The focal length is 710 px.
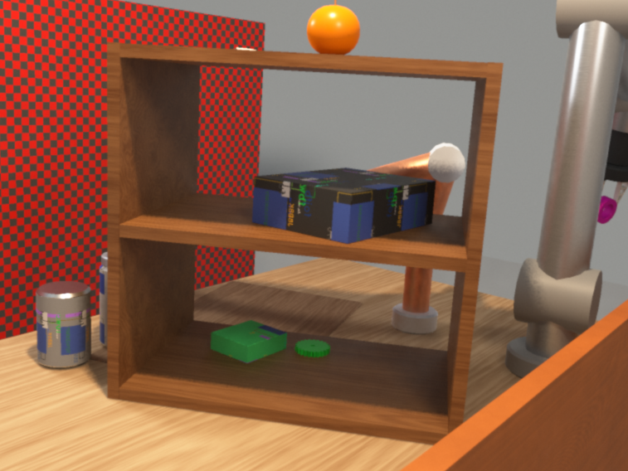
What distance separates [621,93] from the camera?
120.4 centimetres

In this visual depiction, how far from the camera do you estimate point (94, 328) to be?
116.1 centimetres

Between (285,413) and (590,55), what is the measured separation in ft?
2.121

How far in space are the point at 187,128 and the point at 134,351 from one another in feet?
1.123

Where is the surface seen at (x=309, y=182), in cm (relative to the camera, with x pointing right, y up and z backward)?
(-0.6, 6.8, -88.9)

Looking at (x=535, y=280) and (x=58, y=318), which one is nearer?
(x=58, y=318)

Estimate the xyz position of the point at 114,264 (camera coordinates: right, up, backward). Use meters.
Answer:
(-0.249, -0.036, -0.877)

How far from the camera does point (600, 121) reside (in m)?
1.002

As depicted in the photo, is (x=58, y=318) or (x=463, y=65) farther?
(x=58, y=318)

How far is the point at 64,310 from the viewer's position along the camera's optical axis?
97.4 cm

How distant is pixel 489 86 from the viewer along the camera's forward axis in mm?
756

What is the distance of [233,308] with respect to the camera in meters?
1.306

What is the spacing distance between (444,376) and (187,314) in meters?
0.422

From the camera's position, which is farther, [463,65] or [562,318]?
[562,318]

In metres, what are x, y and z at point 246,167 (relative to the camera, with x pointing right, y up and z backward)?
(-0.175, 0.176, -1.838)

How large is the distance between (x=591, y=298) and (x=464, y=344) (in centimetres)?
29.2

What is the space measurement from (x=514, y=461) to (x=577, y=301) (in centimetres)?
54.0

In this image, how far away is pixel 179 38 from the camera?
1.587m

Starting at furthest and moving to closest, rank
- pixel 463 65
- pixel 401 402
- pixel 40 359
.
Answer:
pixel 40 359
pixel 401 402
pixel 463 65

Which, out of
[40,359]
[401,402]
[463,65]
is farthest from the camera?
[40,359]

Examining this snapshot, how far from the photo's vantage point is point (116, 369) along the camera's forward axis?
905 mm

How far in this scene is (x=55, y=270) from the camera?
1440 mm

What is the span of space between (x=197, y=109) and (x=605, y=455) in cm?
74.2
